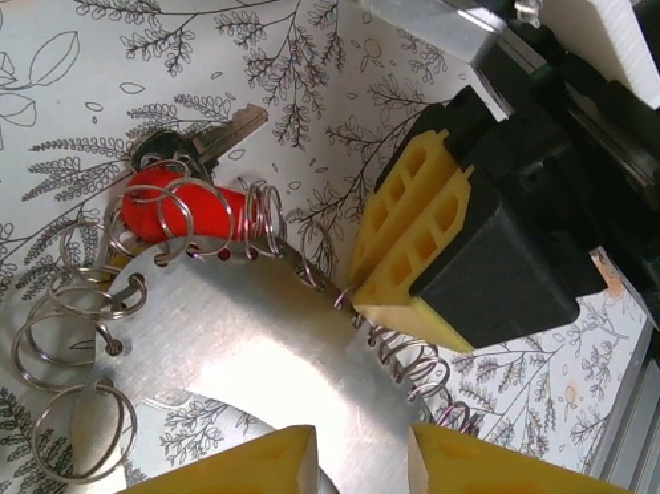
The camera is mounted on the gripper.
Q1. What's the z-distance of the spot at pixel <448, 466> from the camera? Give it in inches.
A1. 2.8 inches

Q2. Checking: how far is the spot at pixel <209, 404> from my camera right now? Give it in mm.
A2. 156 millimetres

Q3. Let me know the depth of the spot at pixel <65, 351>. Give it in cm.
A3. 13.6 centimetres

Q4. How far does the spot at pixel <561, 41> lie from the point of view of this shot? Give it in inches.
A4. 5.4 inches

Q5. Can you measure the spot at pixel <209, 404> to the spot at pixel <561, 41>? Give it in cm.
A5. 14.4 centimetres

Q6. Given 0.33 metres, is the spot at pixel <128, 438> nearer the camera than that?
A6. yep

